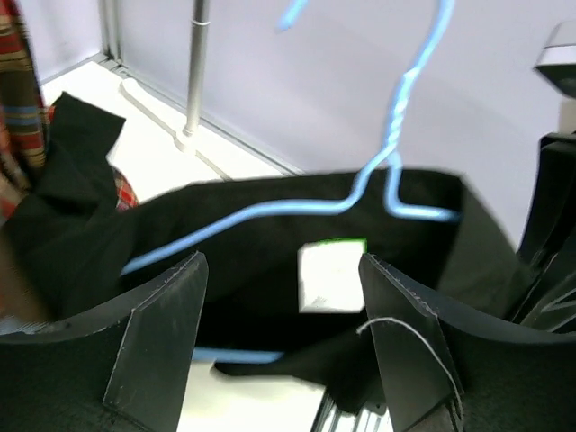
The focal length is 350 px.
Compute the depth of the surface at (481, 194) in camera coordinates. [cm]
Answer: Approx. 65.8 cm.
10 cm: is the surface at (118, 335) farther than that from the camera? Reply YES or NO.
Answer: NO.
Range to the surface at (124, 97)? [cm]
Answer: Approx. 70.5 cm.
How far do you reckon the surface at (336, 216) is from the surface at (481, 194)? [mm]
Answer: Approx. 600 mm.
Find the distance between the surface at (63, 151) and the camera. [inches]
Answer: Approx. 20.0 in.
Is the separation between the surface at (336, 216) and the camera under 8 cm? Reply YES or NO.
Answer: NO.
